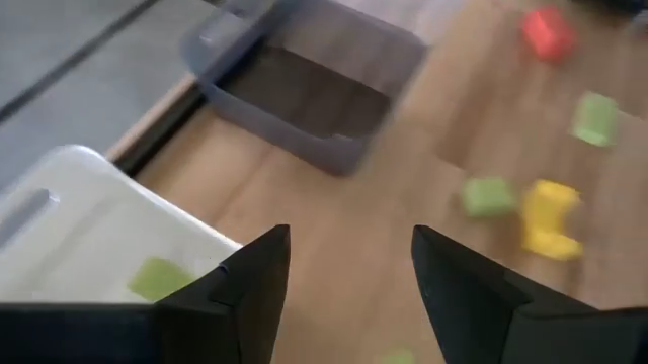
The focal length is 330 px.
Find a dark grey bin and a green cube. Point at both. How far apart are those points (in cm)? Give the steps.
Dark grey bin: at (305, 66), depth ≈ 39.5 cm
Green cube: at (489, 198), depth ≈ 29.5 cm
Gap in the image plane ≈ 23.3 cm
Depth gap = 39.5 - 29.5 = 10.0 cm
Distance = sqrt(gap in the image plane^2 + depth gap^2) = sqrt(23.3^2 + 10.0^2) = 25.4 cm
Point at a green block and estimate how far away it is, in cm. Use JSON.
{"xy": [594, 117], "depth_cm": 36.3}
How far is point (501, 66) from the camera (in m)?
0.411
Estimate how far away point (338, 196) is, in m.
0.322
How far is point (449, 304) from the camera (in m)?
0.083
